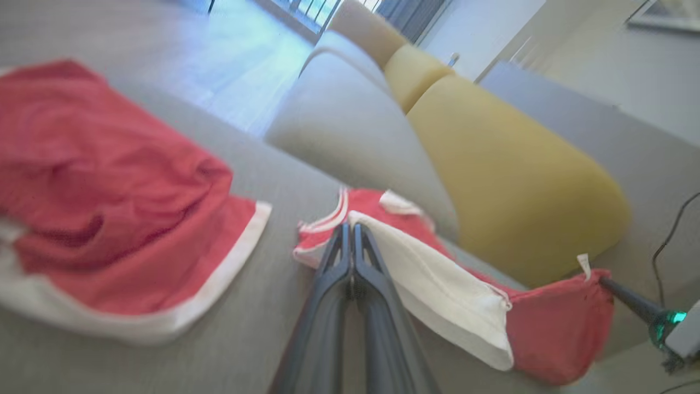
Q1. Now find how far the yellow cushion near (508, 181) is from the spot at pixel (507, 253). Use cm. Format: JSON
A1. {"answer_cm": 20.5}

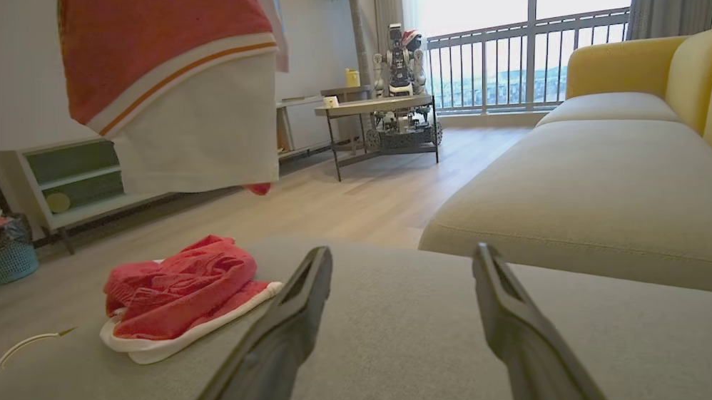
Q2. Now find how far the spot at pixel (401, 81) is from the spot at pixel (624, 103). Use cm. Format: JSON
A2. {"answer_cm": 173.0}

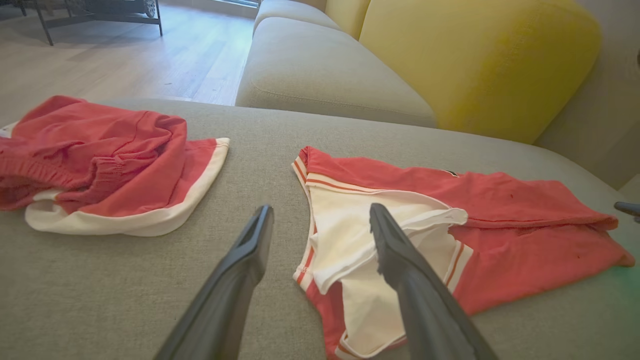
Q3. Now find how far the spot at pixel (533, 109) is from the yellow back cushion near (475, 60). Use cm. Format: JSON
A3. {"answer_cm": 21.6}

